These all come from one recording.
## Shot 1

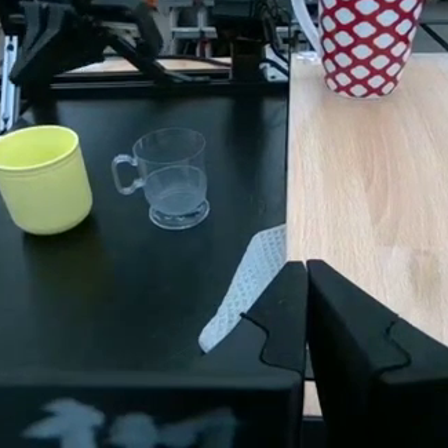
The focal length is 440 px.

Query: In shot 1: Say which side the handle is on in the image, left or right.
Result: right
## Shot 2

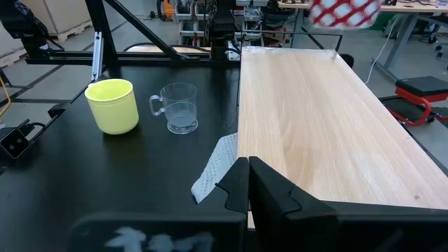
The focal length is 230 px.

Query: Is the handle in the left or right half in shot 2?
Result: left
